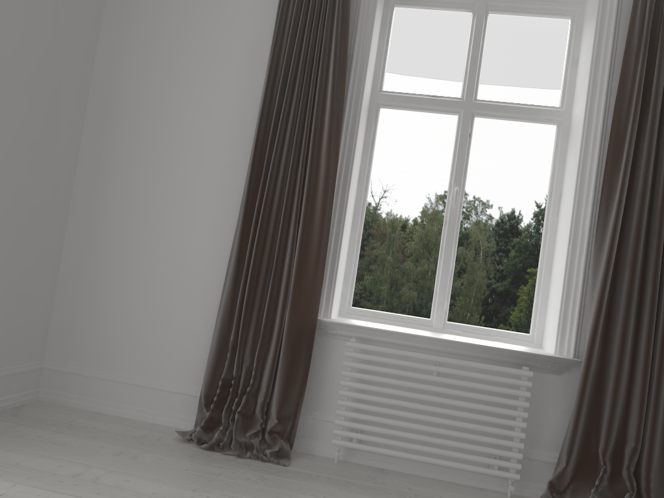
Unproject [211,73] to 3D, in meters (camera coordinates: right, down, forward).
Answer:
(-0.66, -0.96, 3.14)

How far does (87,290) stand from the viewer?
3.15 metres

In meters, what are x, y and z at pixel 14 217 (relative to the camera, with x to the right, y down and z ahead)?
(-1.54, -0.15, 2.79)

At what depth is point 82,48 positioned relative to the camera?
10.2 ft

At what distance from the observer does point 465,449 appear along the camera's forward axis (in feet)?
9.16

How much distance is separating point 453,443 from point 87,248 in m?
2.18

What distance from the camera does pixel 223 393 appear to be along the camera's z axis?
9.50 feet

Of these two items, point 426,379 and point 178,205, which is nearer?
point 426,379

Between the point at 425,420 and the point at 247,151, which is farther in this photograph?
the point at 247,151

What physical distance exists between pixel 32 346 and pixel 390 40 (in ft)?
8.57

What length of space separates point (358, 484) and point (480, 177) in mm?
1753

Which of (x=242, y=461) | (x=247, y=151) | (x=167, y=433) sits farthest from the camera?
(x=247, y=151)

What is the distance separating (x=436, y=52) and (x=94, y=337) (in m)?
2.50

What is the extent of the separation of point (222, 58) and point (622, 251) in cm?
226

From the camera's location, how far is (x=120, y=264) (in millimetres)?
3134

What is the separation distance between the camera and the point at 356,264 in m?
3.28

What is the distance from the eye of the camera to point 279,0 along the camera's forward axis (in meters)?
3.03

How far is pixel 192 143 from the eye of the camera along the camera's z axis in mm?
3123

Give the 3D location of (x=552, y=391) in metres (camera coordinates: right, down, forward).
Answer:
(1.06, 0.68, 2.76)

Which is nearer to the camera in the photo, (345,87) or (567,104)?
(345,87)

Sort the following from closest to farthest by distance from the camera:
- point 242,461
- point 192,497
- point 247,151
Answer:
point 192,497 → point 242,461 → point 247,151

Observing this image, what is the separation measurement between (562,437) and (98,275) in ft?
8.29

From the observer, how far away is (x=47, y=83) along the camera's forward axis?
288 centimetres
